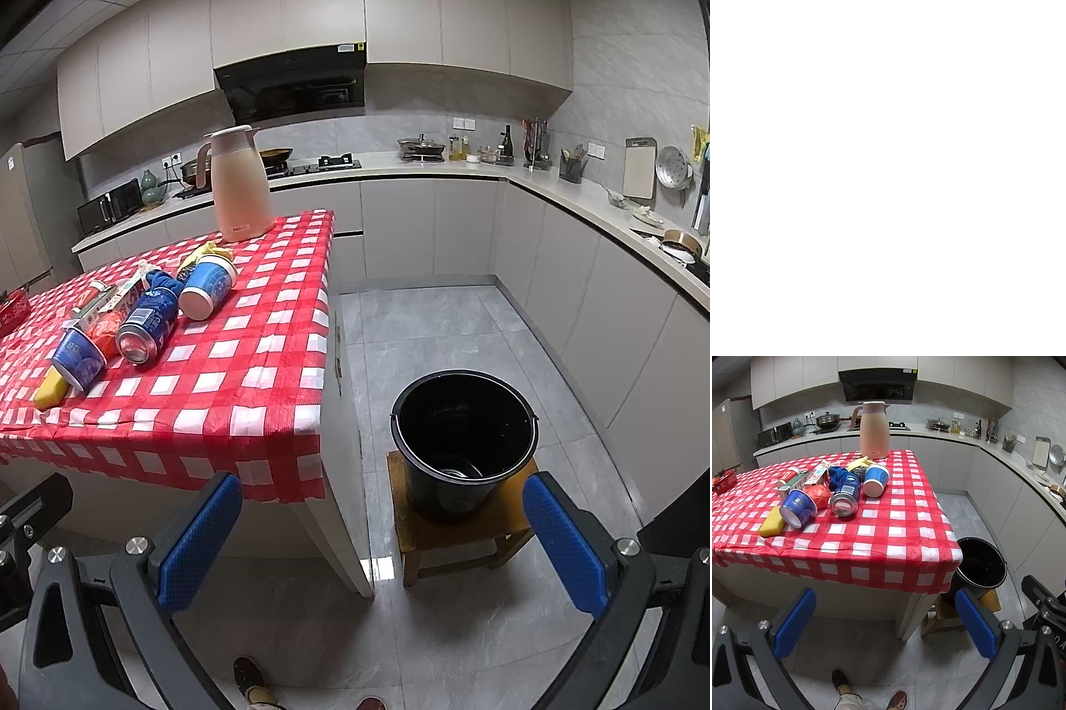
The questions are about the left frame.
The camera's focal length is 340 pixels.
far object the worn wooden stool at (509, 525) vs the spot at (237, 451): the worn wooden stool at (509, 525)
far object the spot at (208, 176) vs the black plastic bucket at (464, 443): the spot at (208, 176)
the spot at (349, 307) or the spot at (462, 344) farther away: the spot at (349, 307)
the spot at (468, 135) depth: 193 centimetres
